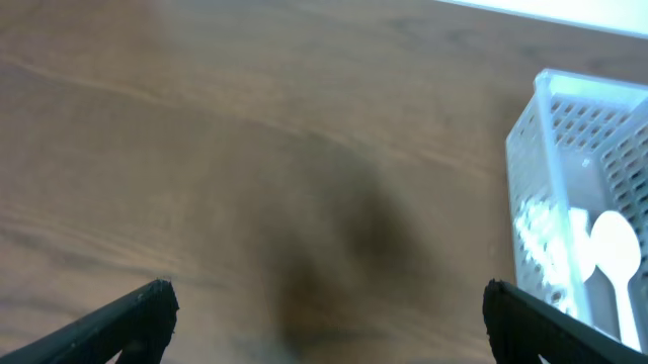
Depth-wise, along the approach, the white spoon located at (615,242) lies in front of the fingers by 173 millimetres.
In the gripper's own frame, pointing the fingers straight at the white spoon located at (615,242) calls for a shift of 264 millimetres to the right and 108 millimetres down.
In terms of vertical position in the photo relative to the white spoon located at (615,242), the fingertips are further down.
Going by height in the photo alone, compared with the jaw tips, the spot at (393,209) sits higher.
